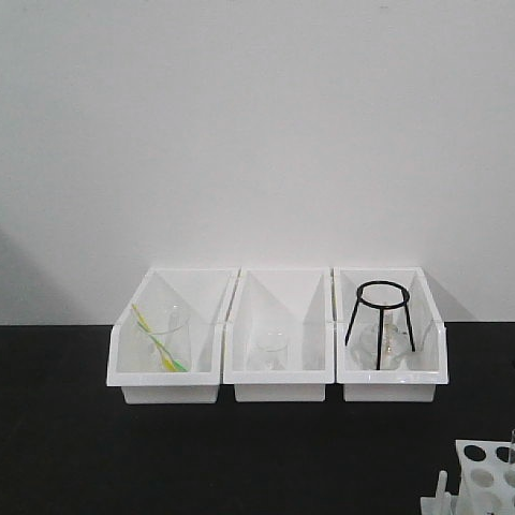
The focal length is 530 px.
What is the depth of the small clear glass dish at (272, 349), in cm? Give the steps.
Physical size: about 5.0 cm
Edges: (256, 349), (287, 349)
Size in the image = 287 - 256 = 31 px
Depth = focal length * physical size / size in the image = 530 * 5.0 / 31 = 85.5 cm
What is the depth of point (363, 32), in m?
0.763
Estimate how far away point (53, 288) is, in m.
0.932
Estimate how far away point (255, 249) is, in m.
0.904
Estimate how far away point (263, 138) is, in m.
0.825
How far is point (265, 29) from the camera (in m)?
0.762
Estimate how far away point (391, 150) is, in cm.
83.4
